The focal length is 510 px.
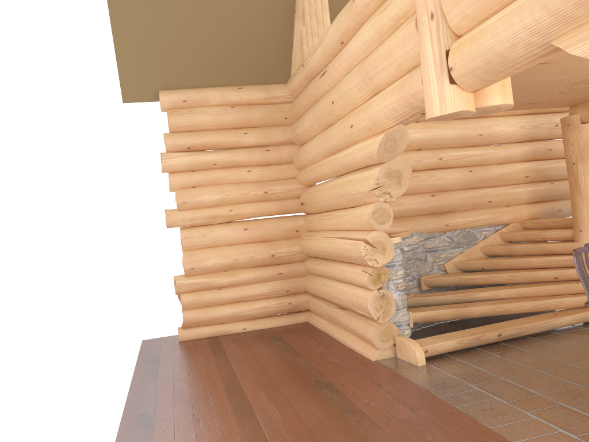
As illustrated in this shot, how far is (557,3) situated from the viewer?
2974 millimetres

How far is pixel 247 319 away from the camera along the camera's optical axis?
9169 millimetres

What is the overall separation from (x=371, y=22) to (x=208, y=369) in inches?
189

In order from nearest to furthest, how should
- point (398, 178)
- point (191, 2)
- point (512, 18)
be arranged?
1. point (512, 18)
2. point (398, 178)
3. point (191, 2)

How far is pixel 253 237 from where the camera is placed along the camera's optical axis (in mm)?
9224

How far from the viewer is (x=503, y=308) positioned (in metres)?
6.89

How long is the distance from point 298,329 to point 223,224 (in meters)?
2.29

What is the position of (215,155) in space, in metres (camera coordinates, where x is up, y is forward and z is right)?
(1.14, 8.94, -1.38)

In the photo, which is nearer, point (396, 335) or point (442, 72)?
point (442, 72)

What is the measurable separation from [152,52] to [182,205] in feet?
8.52

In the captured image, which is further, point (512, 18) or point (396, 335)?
point (396, 335)

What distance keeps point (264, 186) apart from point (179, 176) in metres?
1.51

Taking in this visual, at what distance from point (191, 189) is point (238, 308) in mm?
2271

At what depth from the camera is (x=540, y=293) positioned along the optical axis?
7200mm

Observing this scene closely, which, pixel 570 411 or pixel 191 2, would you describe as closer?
pixel 570 411

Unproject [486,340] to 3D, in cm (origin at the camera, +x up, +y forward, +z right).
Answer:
(-151, 641, 241)

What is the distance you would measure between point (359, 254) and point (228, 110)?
405cm

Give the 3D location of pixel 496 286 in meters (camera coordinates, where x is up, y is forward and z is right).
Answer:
(-1.07, 8.37, 3.31)

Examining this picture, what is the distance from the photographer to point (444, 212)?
8160 millimetres

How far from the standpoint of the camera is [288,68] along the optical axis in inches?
364

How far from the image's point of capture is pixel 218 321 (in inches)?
355

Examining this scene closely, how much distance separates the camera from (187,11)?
819 cm

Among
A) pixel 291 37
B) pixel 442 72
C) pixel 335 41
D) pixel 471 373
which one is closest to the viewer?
pixel 442 72
